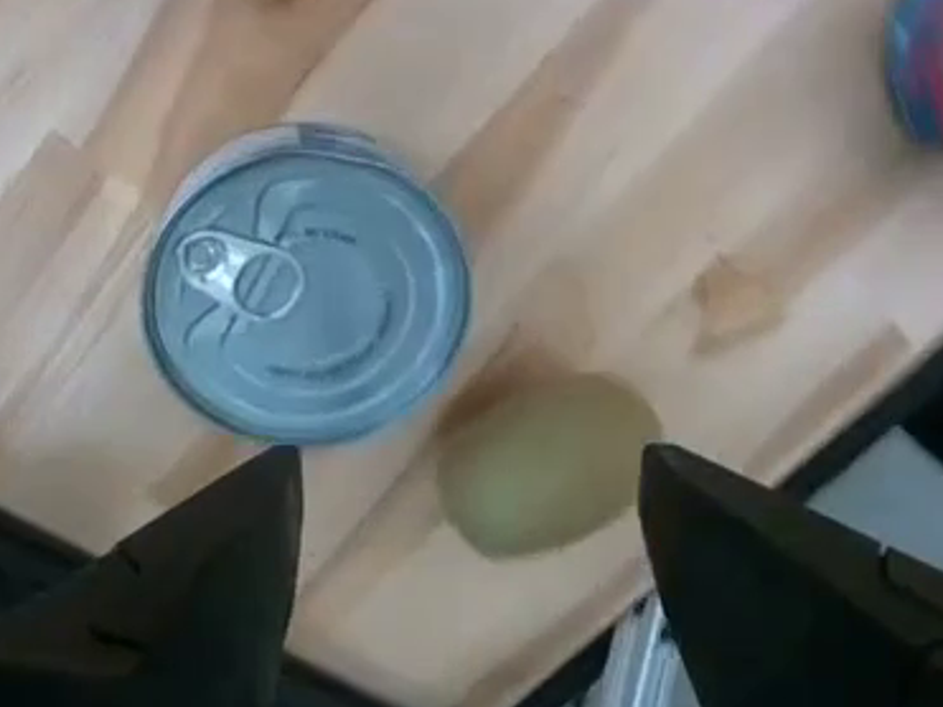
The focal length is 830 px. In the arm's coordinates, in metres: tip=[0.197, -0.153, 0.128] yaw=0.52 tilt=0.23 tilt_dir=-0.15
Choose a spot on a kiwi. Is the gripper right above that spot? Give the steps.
Kiwi: at (545, 461)
Going straight down, the gripper lands at: (365, 202)
Gap right in the picture ≈ 0.051 m
Gap up in the picture ≈ -0.082 m
Picture right, in the arm's axes = (cos(yaw), sin(yaw)) = (cos(0.52), sin(0.52)) = (0.868, 0.497)
Picture up, in the arm's axes = (-sin(yaw), cos(yaw)) = (-0.497, 0.868)
Move = gap right * picture right + gap up * picture up = 0.051 * (0.868, 0.497) + (-0.082) * (-0.497, 0.868) = (0.085, -0.046) m
Target = tip + move = (0.197, -0.153) + (0.085, -0.046) = (0.282, -0.199) m
Length of the move = sqrt(0.085^2 + (-0.046)^2) = 0.097 m
Lined up (within 0.02 m)? 0.097 >= 0.02, so no
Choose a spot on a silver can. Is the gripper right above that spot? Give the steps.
Silver can: at (308, 283)
Going straight down, the gripper lands at: (365, 202)
Gap right in the picture ≈ -0.016 m
Gap up in the picture ≈ -0.021 m
Picture right, in the arm's axes = (cos(yaw), sin(yaw)) = (cos(0.52), sin(0.52)) = (0.868, 0.497)
Picture up, in the arm's axes = (-sin(yaw), cos(yaw)) = (-0.497, 0.868)
Move = gap right * picture right + gap up * picture up = -0.016 * (0.868, 0.497) + (-0.021) * (-0.497, 0.868) = (-0.003, -0.026) m
Target = tip + move = (0.197, -0.153) + (-0.003, -0.026) = (0.194, -0.179) m
Length of the move = sqrt((-0.003)^2 + (-0.026)^2) = 0.026 m
Lined up (within 0.02 m)? 0.026 >= 0.02, so no
